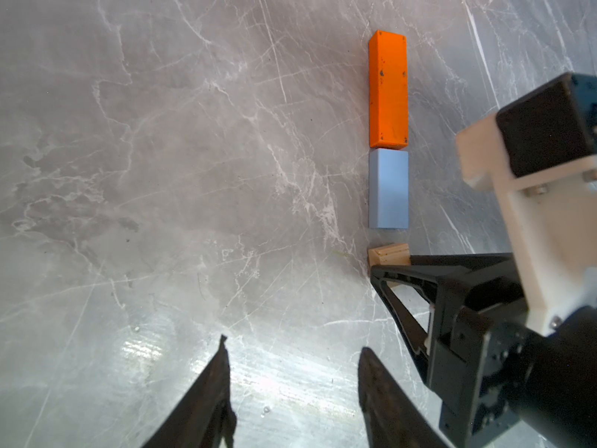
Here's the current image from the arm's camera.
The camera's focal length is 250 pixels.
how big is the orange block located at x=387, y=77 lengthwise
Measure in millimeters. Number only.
91
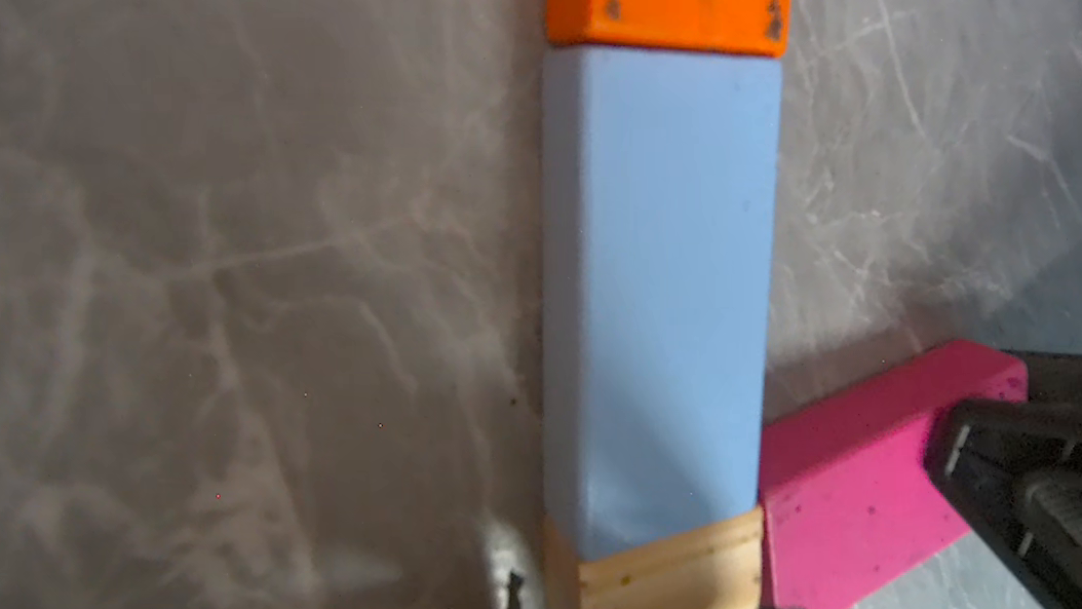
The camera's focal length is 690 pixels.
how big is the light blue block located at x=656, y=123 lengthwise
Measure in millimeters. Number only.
60
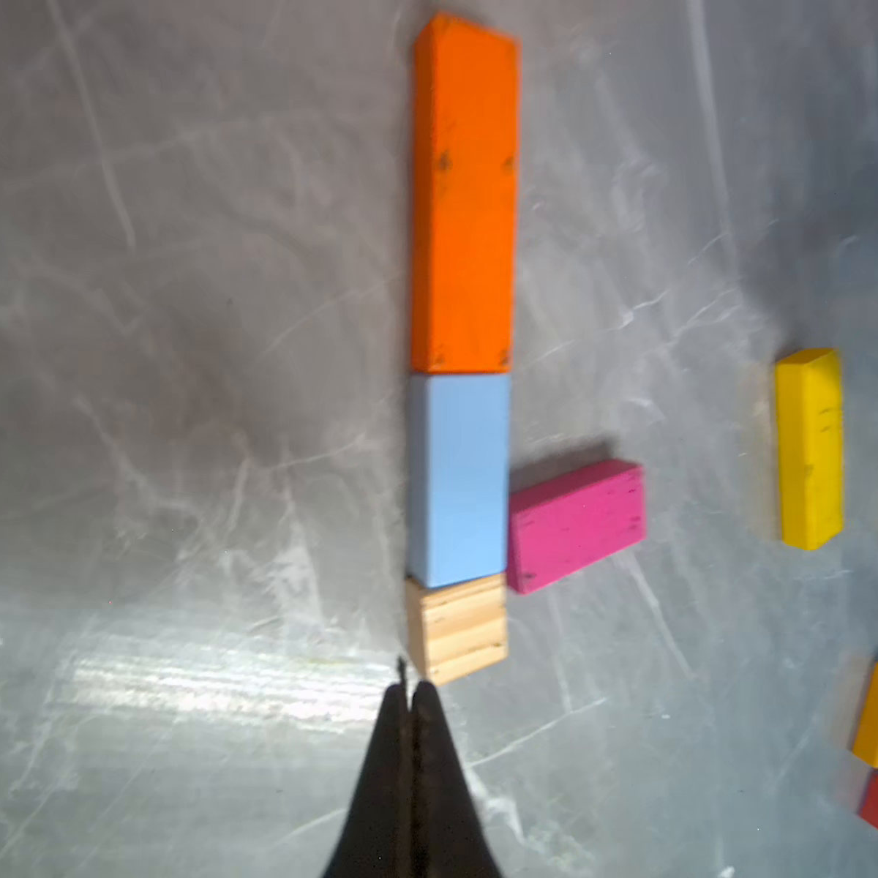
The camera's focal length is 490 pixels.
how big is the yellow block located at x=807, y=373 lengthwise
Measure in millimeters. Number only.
93
